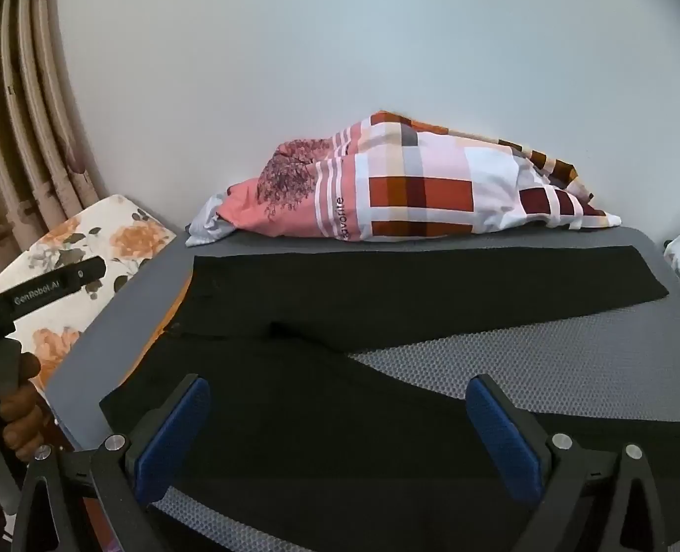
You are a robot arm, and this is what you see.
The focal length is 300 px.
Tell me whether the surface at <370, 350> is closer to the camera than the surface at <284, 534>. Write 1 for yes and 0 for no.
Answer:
0
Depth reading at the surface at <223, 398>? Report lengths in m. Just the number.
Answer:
0.30
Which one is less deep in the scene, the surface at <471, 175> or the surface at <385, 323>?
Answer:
surface at <385, 323>
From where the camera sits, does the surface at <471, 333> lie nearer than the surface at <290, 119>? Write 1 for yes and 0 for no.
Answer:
1
